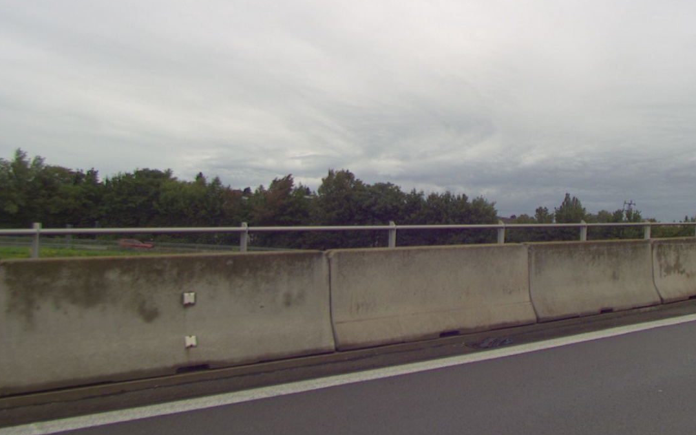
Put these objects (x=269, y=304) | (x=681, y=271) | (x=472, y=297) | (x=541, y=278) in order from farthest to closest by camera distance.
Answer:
1. (x=681, y=271)
2. (x=541, y=278)
3. (x=472, y=297)
4. (x=269, y=304)

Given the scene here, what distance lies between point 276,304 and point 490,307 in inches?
111

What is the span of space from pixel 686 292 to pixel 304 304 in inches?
277

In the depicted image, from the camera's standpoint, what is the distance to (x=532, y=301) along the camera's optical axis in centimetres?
829

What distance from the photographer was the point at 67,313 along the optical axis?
562 cm

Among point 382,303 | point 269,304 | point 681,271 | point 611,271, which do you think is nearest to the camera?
point 269,304

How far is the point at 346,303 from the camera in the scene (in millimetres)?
6893

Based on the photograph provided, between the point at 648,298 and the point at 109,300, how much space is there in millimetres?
7733

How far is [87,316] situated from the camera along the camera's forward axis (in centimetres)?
569

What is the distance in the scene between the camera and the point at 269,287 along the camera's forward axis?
650 centimetres

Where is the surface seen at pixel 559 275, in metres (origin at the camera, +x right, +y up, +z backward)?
(2.93, -0.76, -8.67)

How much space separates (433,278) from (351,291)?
1.13 metres

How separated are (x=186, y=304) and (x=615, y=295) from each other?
628 cm

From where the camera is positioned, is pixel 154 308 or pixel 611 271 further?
pixel 611 271

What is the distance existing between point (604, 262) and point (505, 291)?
2124 mm

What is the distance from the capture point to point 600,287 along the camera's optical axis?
9.14m

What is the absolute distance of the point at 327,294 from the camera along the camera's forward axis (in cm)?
683

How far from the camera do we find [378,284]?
23.4 feet

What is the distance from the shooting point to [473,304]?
7774 mm

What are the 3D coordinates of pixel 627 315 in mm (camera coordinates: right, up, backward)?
(4115, -1381, -9126)

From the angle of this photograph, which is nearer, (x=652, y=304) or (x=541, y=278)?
(x=541, y=278)

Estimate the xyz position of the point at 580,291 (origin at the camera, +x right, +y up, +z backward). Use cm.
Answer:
(329, -101, -883)

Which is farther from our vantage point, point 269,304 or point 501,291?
point 501,291
